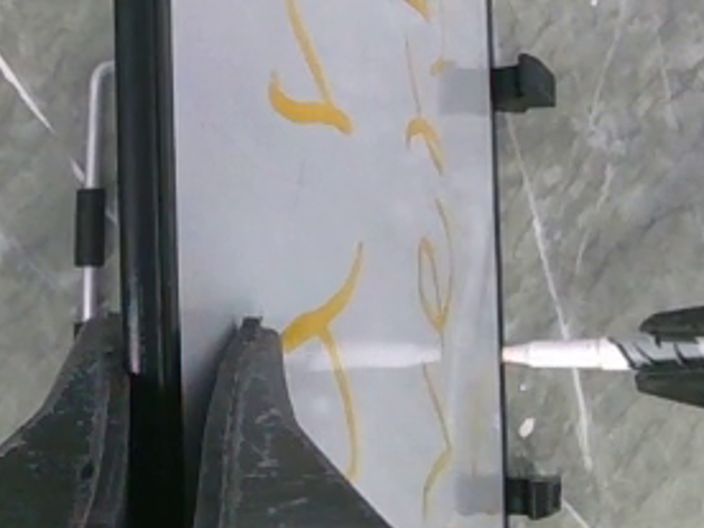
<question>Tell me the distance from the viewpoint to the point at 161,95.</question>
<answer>12.6 cm.</answer>
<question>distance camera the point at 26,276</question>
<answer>36.4 cm.</answer>
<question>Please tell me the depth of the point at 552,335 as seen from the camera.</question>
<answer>44.2 cm.</answer>
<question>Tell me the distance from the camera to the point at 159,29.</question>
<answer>12.6 cm.</answer>
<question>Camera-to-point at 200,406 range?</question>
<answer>10.8 cm.</answer>
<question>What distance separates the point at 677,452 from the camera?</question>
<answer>46.3 cm.</answer>
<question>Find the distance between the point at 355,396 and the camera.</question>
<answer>19.7 cm.</answer>
